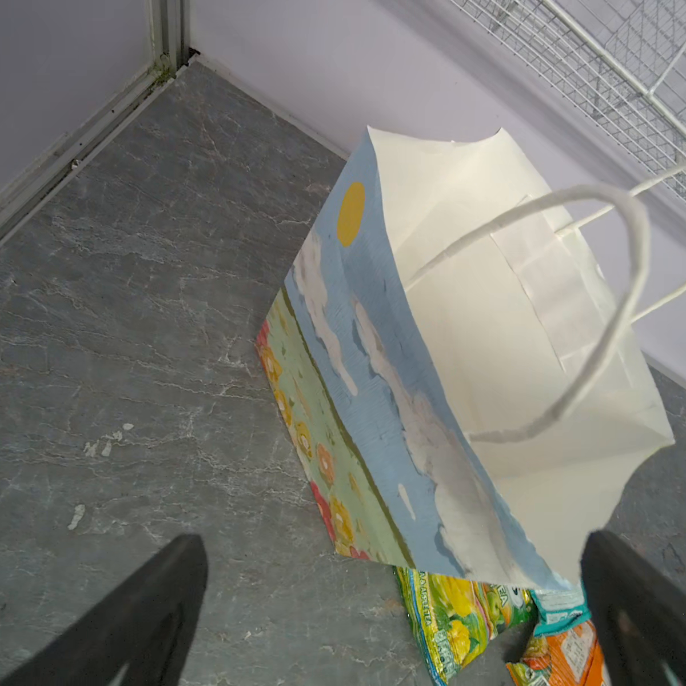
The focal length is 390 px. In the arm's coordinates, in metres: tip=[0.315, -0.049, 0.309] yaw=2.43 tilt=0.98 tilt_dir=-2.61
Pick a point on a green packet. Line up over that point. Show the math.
Green packet: at (461, 613)
Spot straight below the gripper: (231, 542)
Offset right in the image ≈ 0.206 m
Offset up in the image ≈ -0.057 m
Image right, in the arm's axes = (cos(yaw), sin(yaw)) = (cos(2.43), sin(2.43)) = (-0.757, 0.653)
Image up, in the arm's axes = (-sin(yaw), cos(yaw)) = (-0.653, -0.757)
Move = offset right × image right + offset up × image up = 0.206 × (-0.757, 0.653) + (-0.057) × (-0.653, -0.757) = (-0.119, 0.178) m
Goal = tip + move = (0.315, -0.049) + (-0.119, 0.178) = (0.196, 0.129) m
Length of the move = √((-0.119)² + 0.178²) = 0.214 m
Lined up before moving (within 0.02 m)? 0.214 ≥ 0.02, so no
